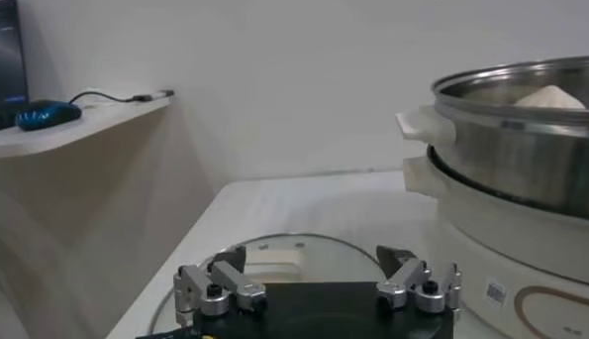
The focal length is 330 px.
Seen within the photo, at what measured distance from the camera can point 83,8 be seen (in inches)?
25.90

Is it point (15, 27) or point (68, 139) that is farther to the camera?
point (15, 27)

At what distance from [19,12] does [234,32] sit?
0.459m

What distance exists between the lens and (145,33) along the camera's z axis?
66.1cm

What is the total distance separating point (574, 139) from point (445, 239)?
6.47 inches

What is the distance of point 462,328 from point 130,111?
1.894 ft

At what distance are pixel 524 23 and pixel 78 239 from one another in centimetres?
112.1

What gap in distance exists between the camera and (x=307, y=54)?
637 mm

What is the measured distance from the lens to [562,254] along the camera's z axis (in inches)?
9.02

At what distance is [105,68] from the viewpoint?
0.697m

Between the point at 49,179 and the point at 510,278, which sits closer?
the point at 510,278

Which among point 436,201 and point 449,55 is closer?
point 436,201

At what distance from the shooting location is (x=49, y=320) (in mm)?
1001

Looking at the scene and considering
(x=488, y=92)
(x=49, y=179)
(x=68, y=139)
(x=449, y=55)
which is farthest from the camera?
(x=49, y=179)

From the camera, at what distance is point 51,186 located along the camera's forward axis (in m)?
0.813

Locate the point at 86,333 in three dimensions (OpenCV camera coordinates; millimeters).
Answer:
(-653, 514, 1002)

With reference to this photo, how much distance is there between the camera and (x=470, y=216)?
287 millimetres

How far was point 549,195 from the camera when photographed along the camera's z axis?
0.222m

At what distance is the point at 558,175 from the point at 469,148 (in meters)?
0.067

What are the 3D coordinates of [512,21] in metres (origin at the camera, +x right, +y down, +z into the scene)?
(0.386, -0.262, 0.574)

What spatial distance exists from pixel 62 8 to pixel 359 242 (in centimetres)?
73.9

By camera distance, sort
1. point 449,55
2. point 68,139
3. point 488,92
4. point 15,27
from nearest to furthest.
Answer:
point 488,92, point 68,139, point 449,55, point 15,27

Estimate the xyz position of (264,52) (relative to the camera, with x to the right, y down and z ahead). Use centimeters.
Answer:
(-5.9, -23.1, 64.5)
